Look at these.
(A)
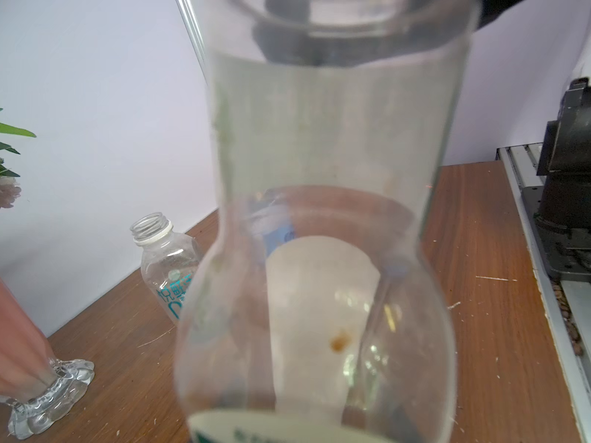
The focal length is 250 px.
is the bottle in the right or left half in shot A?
Left

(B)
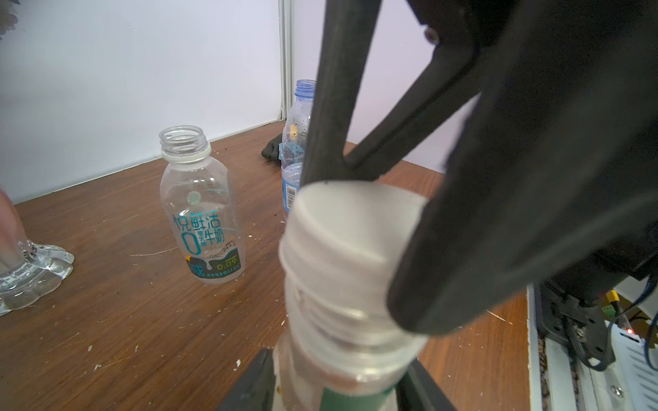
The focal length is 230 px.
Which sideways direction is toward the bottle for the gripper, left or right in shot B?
Left

